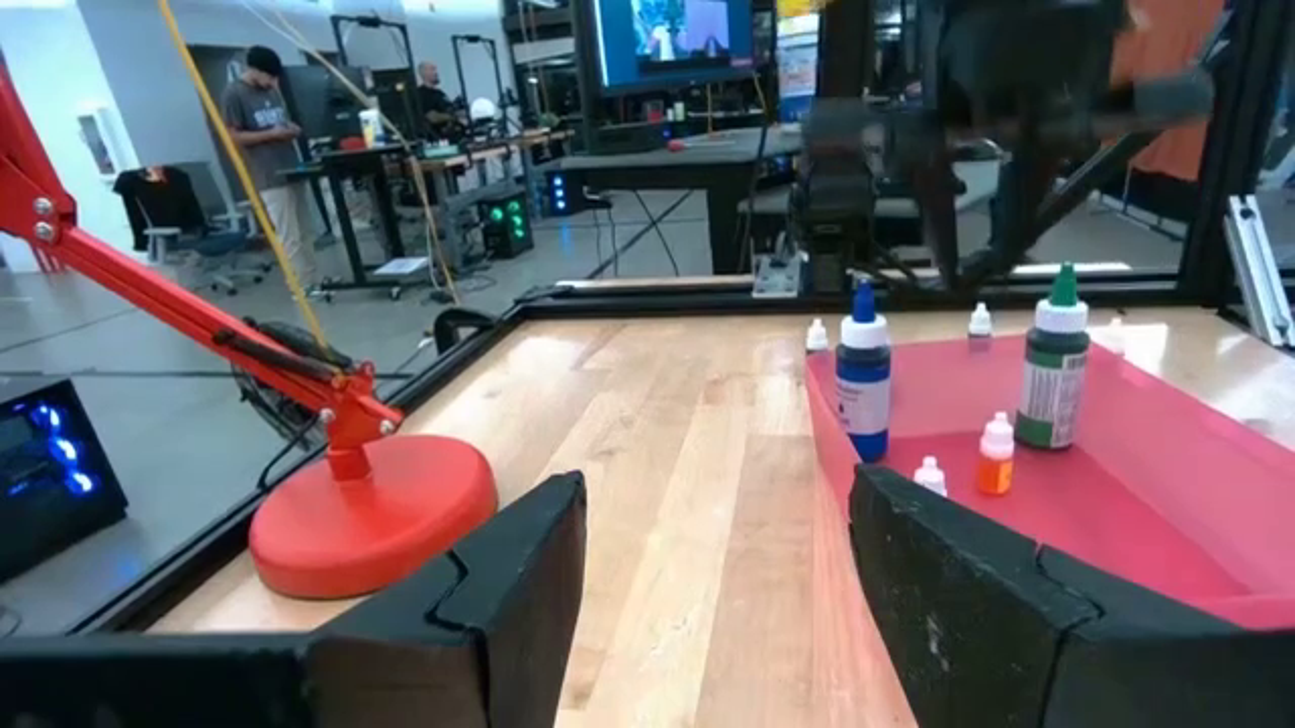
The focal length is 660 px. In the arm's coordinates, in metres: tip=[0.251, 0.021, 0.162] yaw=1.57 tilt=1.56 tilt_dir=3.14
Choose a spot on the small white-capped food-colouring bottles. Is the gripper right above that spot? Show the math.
Small white-capped food-colouring bottles: at (994, 449)
Where the gripper would land: below the image
Error right in the image: about 0.178 m
Error up in the image: about 0.241 m
Image right, in the arm's axes = (cos(yaw), sin(yaw)) = (cos(1.57), sin(1.57)) = (0.001, 1.000)
Image up, in the arm's axes = (-sin(yaw), cos(yaw)) = (-1.000, 0.001)
Move = error right * image right + error up * image up = 0.178 * (0.001, 1.000) + 0.241 * (-1.000, 0.001) = (-0.241, 0.178) m
Target = tip + move = (0.251, 0.021) + (-0.241, 0.178) = (0.010, 0.199) m
Length of the move = sqrt((-0.241)^2 + 0.178^2) = 0.300 m
Lined up (within 0.02 m)? 0.300 >= 0.02, so no
